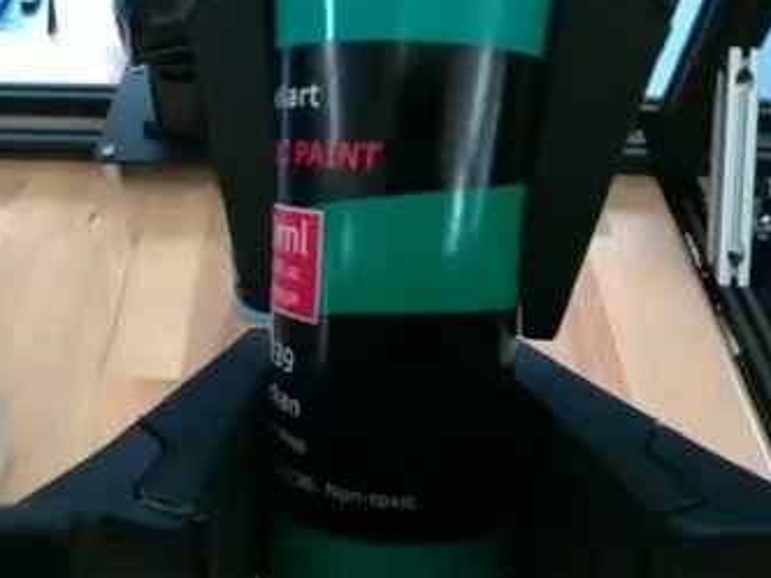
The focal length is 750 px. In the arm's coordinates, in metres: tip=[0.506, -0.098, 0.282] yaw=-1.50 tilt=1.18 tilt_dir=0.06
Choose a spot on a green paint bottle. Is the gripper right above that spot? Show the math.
Green paint bottle: at (400, 247)
Spot straight below the gripper: (369, 361)
Error right in the picture ≈ 0.000 m
Error up in the picture ≈ -0.013 m (measured parallel to the ground, though from here the point appears above the landing spot)
Picture right, in the arm's axes = (cos(yaw), sin(yaw)) = (cos(-1.50), sin(-1.50)) = (0.071, -0.997)
Picture up, in the arm's axes = (-sin(yaw), cos(yaw)) = (0.997, 0.071)
Move = error right × picture right + error up × picture up = 0.000 × (0.071, -0.997) + (-0.013) × (0.997, 0.071) = (-0.013, -0.001) m
New position = tip + move = (0.506, -0.098) + (-0.013, -0.001) = (0.493, -0.099) m
Length of the move = √((-0.013)² + (-0.001)²) = 0.013 m
Lined up (within 0.02 m)? 0.013 < 0.02, so yes
